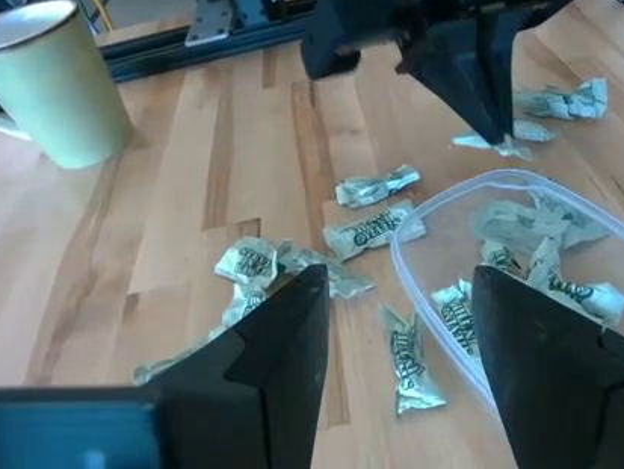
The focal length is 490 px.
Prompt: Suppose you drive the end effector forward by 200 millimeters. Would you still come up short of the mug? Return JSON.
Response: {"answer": true}

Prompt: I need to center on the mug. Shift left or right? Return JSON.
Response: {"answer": "left"}

